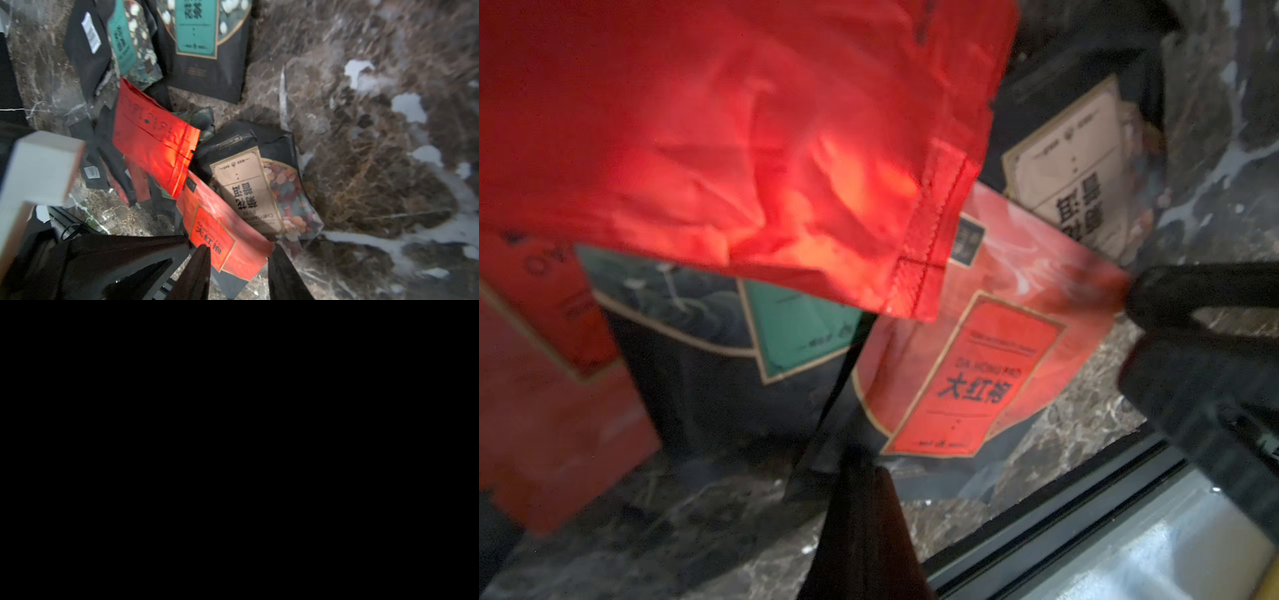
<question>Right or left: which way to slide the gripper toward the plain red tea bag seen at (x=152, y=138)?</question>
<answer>The plain red tea bag seen at (x=152, y=138) lies to the gripper's left.</answer>
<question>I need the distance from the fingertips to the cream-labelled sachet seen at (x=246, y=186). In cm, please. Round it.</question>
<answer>The straight-line distance between the gripper tips and the cream-labelled sachet seen at (x=246, y=186) is 3 centimeters.</answer>
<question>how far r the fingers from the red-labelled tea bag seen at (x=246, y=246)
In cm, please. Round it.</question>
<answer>The red-labelled tea bag seen at (x=246, y=246) lies roughly 1 centimeter from the fingertips.</answer>
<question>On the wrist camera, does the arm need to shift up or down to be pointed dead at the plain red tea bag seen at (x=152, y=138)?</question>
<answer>To aim directly at the plain red tea bag seen at (x=152, y=138), the end effector must shift, in its own camera frame, up.</answer>
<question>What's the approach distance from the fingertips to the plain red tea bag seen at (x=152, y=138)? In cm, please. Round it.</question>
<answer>Looking down the gripper's axis, the fingertips are behind the plain red tea bag seen at (x=152, y=138) by 5 centimeters.</answer>
